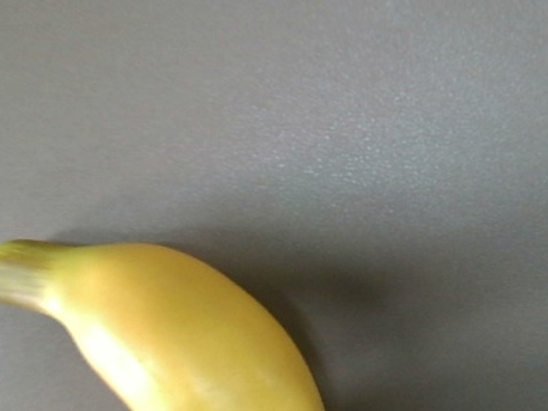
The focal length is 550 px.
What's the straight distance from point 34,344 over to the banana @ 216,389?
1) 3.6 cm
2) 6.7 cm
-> 2
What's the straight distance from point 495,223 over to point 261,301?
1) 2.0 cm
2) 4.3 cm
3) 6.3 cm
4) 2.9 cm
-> 3
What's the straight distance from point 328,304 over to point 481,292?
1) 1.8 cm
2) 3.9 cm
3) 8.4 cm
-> 2
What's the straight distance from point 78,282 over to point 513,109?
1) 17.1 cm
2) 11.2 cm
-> 2
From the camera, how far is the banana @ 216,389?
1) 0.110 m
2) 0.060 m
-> 1
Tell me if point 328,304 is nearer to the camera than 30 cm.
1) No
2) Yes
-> 2
